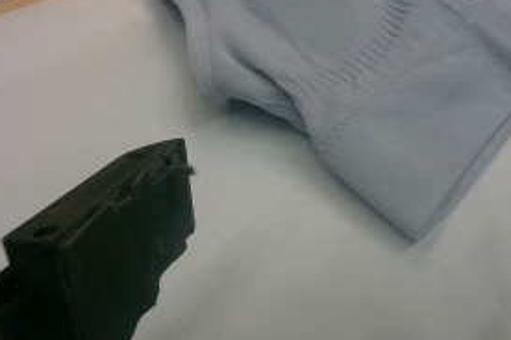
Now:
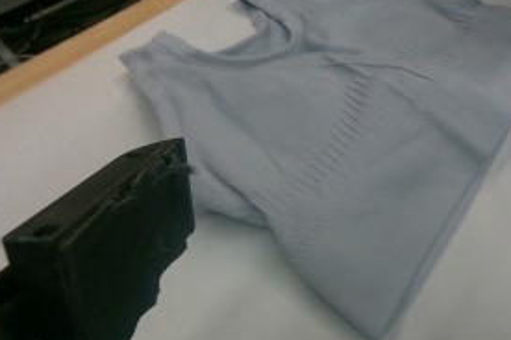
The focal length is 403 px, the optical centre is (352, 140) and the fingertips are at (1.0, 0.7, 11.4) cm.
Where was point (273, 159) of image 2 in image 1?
[303, 59]
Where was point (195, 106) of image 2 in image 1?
[222, 3]
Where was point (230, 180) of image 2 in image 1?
[257, 63]
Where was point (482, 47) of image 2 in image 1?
out of view
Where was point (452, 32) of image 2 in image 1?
out of view
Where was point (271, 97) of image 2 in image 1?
[305, 0]
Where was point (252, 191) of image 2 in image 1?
[282, 74]
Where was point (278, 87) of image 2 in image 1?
out of view
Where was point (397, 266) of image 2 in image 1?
[440, 169]
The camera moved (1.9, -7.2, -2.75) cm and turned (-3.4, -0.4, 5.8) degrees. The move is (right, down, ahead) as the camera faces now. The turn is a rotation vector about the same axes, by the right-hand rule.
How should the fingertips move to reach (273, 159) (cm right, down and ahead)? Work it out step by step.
Same point in image 1: (303, 59)
Lens distortion: small
Corrected for the turn = (303, 59) rotated by (3.4, 0.4, -5.8) degrees = (296, 39)
Disparity in y = 39 − 159 = -120 px
Pixels from centre = 39 − 140 = -101 px
Depth = (focal length × move down − pixels from centre × move ahead) ÷ disparity = (403 × (-7.2) − (-101) × (-2.75)) ÷ (-120) = (-2901.6 − 277.75) ÷ (-120) = -3179.35 ÷ (-120) = 26.5 cm
Right of the camera = (x − centre x) × depth ÷ focal length = (273 − 352) × 26.5 ÷ 403 = -5.2 cm
Down from the camera = (y − centre y) × depth ÷ focal length = (159 − 140) × 26.5 ÷ 403 = 1.2 cm
Offset = (right, down, depth) − fingertips = (-5.2, 1.2, 26.5) − (1.0, 0.7, 11.4) = (-6.2, 0.5, 15.1) cm
Between the fingers? no
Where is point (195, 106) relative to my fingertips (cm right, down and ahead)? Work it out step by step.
Same point in image 1: (222, 3)
Lens distortion: small
Corrected for the turn = (222, 3) rotated by (3.4, 0.4, -5.8) degrees = (208, -10)
Disparity in y = -10 − 106 = -116 px
Pixels from centre = -10 − 140 = -150 px
Depth = (focal length × move down − pixels from centre × move ahead) ÷ disparity = (403 × (-7.2) − (-150) × (-2.75)) ÷ (-116) = (-2901.6 − 412.5) ÷ (-116) = -3314.1 ÷ (-116) = 28.6 cm
Right of the camera = (x − centre x) × depth ÷ focal length = (195 − 352) × 28.6 ÷ 403 = -11.1 cm
Down from the camera = (y − centre y) × depth ÷ focal length = (106 − 140) × 28.6 ÷ 403 = -2.4 cm
Offset = (right, down, depth) − fingertips = (-11.1, -2.4, 28.6) − (1.0, 0.7, 11.4) = (-12.1, -3.1, 17.2) cm
Between the fingers? no
